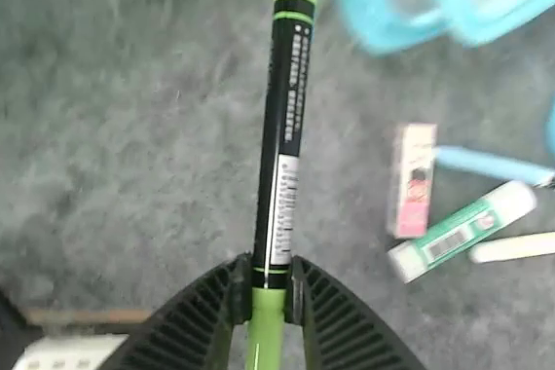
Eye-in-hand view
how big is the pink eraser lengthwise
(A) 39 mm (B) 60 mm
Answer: B
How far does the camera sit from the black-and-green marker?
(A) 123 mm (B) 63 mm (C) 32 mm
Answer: A
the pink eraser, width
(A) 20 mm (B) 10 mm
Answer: A
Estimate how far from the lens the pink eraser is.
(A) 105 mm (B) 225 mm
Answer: B
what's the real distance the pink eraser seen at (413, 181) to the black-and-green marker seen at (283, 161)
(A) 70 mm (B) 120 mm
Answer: B
